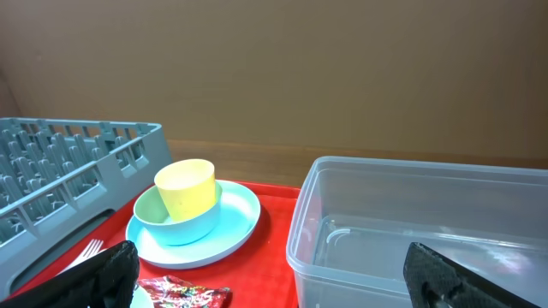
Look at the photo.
Point to the cup, then give the depth in cm. Don't guess: give "unknown" if it isn't shown.

(x=186, y=188), 33.0 cm

